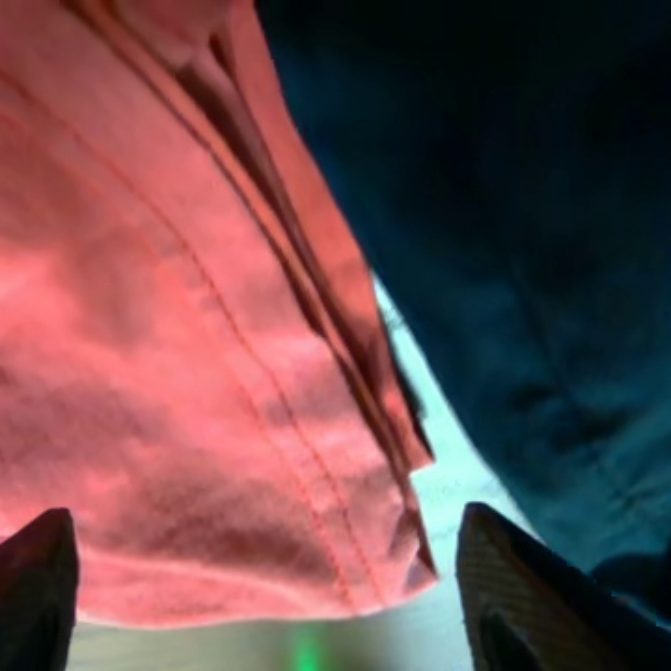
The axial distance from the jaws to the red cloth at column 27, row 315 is 1.1 in.
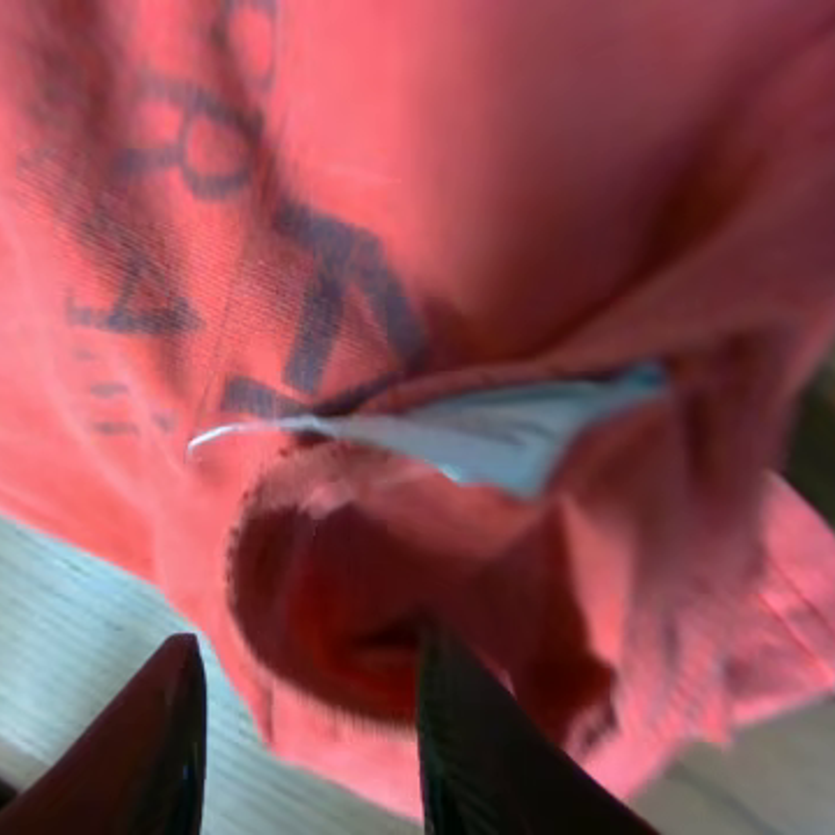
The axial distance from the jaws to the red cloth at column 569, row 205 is 2.8 in.
